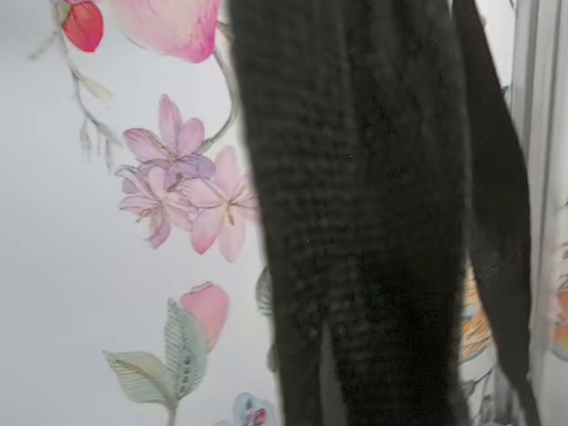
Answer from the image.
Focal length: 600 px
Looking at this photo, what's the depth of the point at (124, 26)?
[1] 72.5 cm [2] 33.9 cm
2

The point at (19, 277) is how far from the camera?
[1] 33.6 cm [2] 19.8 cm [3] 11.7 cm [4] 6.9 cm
1

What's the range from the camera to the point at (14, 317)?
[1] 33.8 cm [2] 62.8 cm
1

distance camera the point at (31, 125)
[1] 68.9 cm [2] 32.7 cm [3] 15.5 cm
2

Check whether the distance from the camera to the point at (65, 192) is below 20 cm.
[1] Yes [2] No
2

